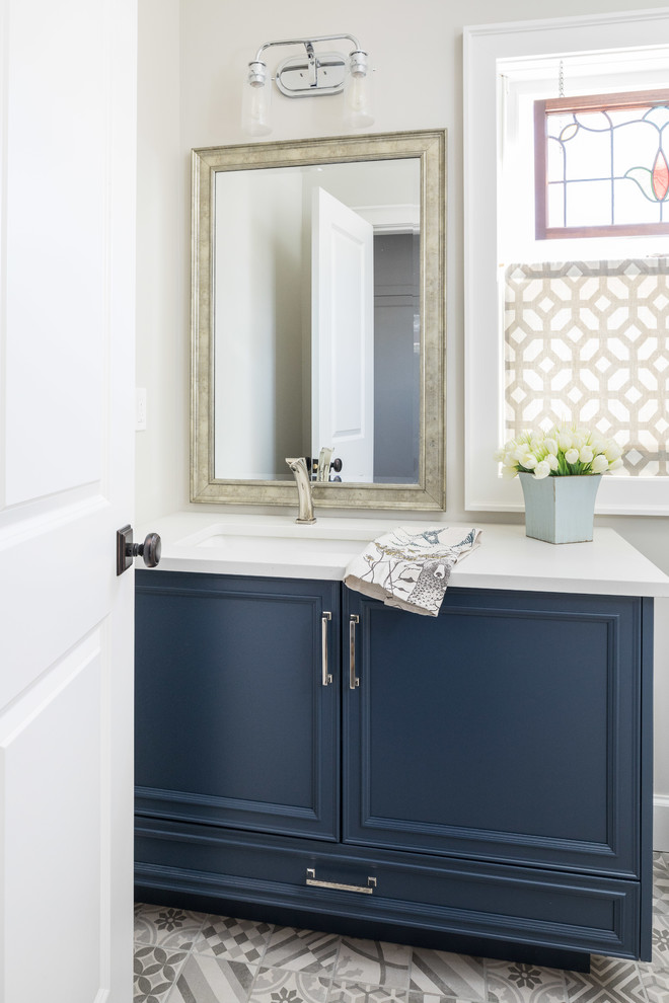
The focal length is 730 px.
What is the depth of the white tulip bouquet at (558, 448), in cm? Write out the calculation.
Endpoints: (496, 456), (621, 448)
Physical size ~ 28.8 cm
Apparent size = sqrt((621 - 496)**2 + (456 - 448)**2) = 125 px
Depth = focal length * physical size / apparent size = 730 * 28.8 / 125 = 168.2 cm
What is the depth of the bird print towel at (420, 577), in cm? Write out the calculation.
Endpoints: (343, 582), (480, 531)
Physical size ~ 28.1 cm
Apparent size = sqrt((480 - 343)**2 + (582 - 531)**2) = 146 px
Depth = focal length * physical size / apparent size = 730 * 28.1 / 146 = 140.5 cm
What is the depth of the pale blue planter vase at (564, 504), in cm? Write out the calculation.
Endpoints: (517, 476), (601, 476)
Physical size ~ 19.4 cm
Apparent size = 601 - 517 = 84 px
Depth = focal length * physical size / apparent size = 730 * 19.4 / 84 = 168.6 cm
